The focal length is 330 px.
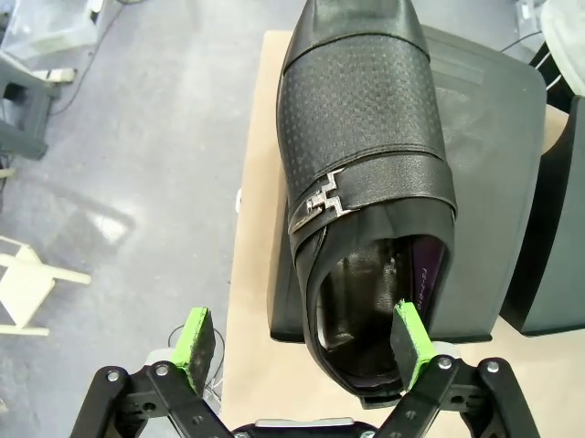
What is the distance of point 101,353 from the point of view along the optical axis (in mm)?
1139

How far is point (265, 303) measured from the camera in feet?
1.031

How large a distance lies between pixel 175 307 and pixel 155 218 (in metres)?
0.340

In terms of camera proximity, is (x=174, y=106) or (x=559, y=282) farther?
(x=174, y=106)

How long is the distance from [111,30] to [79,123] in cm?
44.3

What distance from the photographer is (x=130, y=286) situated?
3.755 feet

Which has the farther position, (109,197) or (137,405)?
(109,197)

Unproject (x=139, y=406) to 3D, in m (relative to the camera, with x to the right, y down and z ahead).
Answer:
(-0.049, 0.059, 0.086)

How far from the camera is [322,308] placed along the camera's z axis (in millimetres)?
199

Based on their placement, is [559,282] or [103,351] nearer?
[559,282]

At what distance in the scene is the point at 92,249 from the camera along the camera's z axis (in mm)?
1135

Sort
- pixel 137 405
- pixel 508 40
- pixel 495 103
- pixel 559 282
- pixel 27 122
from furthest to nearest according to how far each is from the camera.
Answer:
pixel 508 40 > pixel 27 122 > pixel 559 282 > pixel 495 103 > pixel 137 405

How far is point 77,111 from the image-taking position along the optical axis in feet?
3.668

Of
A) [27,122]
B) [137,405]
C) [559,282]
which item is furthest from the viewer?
[27,122]

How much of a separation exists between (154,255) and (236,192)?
385mm

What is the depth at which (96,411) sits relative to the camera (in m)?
0.071

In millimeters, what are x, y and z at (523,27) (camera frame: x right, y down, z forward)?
(1286, -1084, 1266)

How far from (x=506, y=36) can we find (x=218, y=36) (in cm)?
147.9

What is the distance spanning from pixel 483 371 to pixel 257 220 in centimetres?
24.7

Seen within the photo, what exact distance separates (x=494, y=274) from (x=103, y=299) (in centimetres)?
130.7

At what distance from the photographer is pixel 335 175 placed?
0.508 ft

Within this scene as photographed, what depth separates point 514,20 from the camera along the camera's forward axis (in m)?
1.307

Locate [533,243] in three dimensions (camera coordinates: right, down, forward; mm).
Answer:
(249, 21, 276)
